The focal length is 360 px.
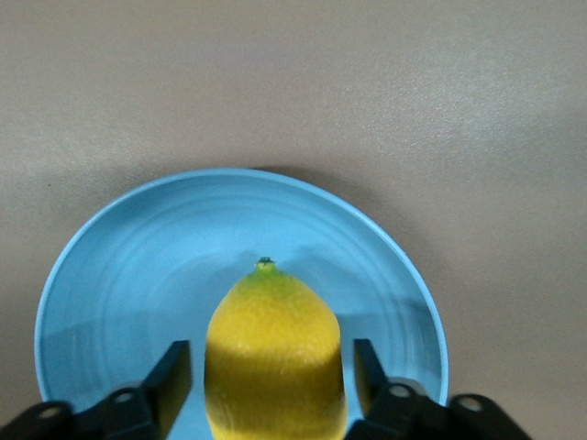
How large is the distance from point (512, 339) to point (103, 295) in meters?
0.216

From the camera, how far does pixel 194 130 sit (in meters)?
0.179

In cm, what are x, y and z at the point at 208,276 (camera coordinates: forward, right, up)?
(18.7, -4.6, -2.9)

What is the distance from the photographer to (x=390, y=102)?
0.557ft

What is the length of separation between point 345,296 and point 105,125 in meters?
0.152

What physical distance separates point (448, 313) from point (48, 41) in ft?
0.815

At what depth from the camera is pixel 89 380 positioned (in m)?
0.190

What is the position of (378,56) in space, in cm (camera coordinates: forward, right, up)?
(16.6, 3.9, 7.8)

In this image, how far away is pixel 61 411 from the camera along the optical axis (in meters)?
0.101

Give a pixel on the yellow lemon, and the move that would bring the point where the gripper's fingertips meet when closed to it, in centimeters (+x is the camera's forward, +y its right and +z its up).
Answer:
(274, 321), offset (-2.8, 0.3, 2.1)

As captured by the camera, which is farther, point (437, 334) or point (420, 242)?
point (420, 242)

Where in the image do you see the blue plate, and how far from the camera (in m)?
[138,266], 0.185 m

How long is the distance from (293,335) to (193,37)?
0.480 ft

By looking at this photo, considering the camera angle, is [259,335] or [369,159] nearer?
[259,335]

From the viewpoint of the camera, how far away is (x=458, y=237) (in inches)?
7.02

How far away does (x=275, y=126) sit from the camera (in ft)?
0.577

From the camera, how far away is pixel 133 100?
17.9 cm

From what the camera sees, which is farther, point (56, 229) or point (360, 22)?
point (56, 229)

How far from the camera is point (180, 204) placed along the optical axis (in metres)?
0.174
